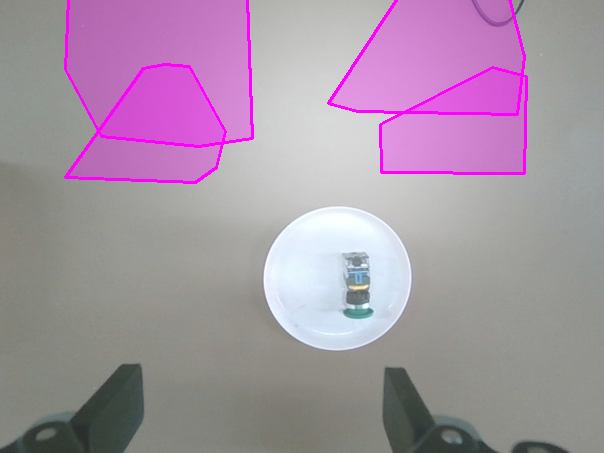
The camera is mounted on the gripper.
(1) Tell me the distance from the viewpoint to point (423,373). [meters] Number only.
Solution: 0.56
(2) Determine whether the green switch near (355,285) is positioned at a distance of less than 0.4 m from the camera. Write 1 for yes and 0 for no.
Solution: 0
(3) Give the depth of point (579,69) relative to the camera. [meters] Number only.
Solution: 0.51
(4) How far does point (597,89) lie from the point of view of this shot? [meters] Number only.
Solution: 0.51
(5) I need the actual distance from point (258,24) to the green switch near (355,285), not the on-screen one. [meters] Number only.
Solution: 0.34
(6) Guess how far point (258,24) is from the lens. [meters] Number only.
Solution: 0.50
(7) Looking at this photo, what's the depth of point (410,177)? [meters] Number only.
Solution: 0.52
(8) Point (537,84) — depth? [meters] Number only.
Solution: 0.51
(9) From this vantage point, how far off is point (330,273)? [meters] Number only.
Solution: 0.53
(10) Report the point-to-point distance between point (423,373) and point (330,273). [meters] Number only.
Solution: 0.19
